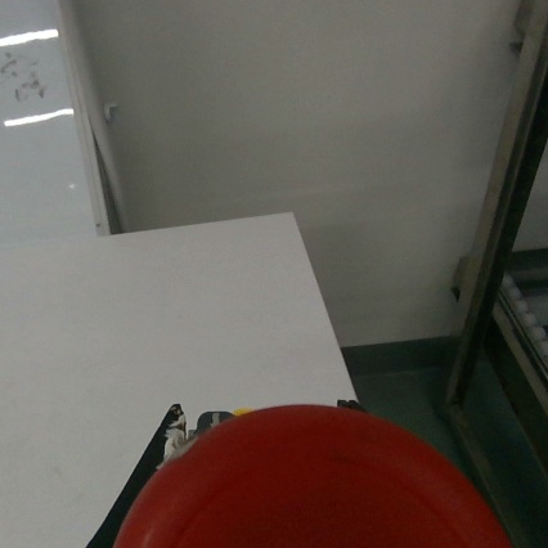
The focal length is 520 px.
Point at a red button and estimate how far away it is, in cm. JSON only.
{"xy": [315, 513], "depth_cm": 6.9}
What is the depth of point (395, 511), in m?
0.07
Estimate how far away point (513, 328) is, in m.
1.01
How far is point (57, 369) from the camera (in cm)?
50.3
